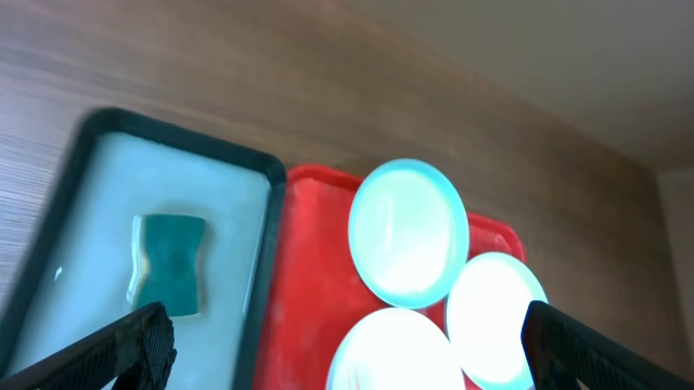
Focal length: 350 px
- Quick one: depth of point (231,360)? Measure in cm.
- 33.5 cm or so.
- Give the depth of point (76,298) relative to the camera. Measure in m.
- That's 0.292 m.
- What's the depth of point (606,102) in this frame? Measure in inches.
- Estimated at 25.6 in.
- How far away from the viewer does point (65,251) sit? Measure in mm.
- The depth is 296 mm.
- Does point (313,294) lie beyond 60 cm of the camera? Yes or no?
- No.
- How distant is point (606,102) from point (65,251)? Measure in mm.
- 835 mm
